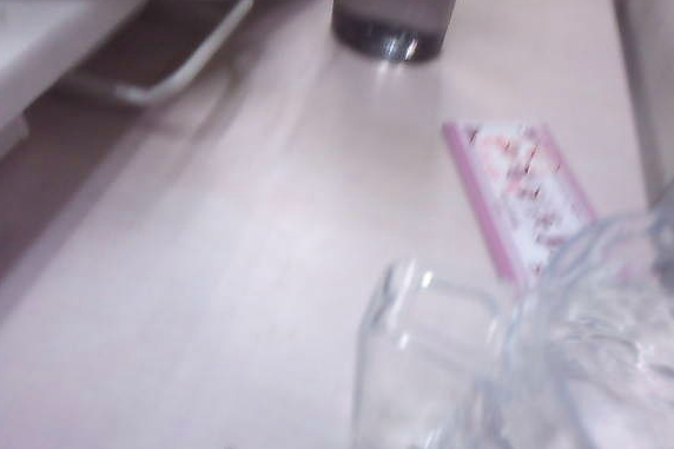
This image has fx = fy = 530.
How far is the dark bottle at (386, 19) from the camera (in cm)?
31.0
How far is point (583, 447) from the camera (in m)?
0.179
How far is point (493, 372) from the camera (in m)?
0.192
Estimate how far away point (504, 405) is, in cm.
18.4
